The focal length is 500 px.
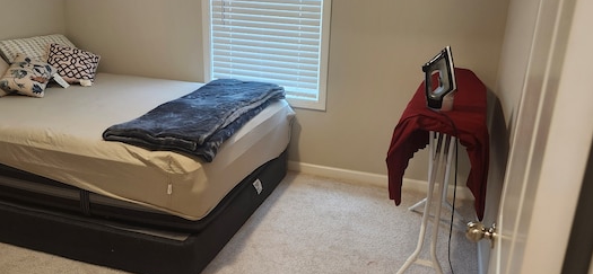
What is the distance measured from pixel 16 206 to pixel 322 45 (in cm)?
204

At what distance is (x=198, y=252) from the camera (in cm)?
234

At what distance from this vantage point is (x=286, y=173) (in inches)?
143

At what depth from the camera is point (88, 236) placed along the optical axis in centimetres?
242

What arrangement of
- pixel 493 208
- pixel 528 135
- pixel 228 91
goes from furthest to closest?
pixel 228 91, pixel 493 208, pixel 528 135

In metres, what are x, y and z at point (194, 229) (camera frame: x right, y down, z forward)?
(-0.47, 0.43, 2.33)

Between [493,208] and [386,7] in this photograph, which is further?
[386,7]

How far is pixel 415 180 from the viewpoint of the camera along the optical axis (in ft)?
11.3

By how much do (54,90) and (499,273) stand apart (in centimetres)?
314

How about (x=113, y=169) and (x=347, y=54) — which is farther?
(x=347, y=54)

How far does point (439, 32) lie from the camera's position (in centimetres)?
310

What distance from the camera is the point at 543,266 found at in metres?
0.65

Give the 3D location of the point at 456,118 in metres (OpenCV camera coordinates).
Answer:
(0.63, -0.07, 2.00)

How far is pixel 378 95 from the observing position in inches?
132

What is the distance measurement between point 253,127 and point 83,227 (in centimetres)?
101

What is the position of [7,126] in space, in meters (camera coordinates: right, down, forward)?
(-1.47, -0.05, 2.53)

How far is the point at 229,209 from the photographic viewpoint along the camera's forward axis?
2634 millimetres

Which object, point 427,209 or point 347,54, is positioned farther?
point 347,54

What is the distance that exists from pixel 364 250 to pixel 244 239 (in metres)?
0.65

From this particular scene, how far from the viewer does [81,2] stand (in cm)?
381

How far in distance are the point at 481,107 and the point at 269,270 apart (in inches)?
49.7

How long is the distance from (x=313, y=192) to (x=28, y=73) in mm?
1992

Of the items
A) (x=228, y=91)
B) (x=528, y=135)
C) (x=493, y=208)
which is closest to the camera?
(x=528, y=135)
